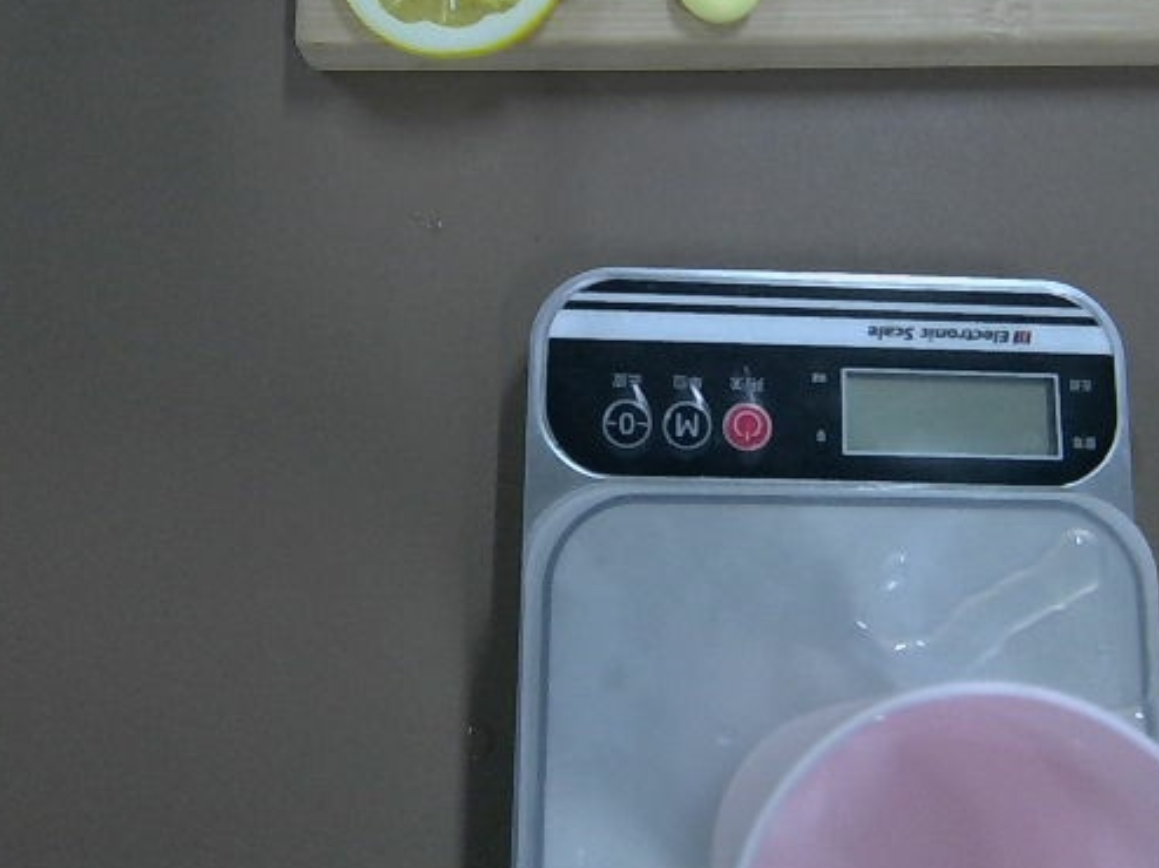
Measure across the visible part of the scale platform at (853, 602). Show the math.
True size ≈ 14.2 cm
Opposite edges: (523, 594), (1156, 611)
Size in pixels = √((1156 − 523)² + (611 − 594)²) = 633 px
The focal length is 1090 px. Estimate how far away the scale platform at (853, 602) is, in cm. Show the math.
Depth = focal length × true size ÷ size in pixels = 1090 × 14.2 ÷ 633 = 24.5 cm
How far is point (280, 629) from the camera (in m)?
0.268
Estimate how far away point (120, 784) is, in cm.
26.1
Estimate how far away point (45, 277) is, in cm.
27.9
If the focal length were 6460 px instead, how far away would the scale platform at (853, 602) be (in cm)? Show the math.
Depth = focal length × true size ÷ size in pixels = 6460 × 14.2 ÷ 633 = 144.9 cm
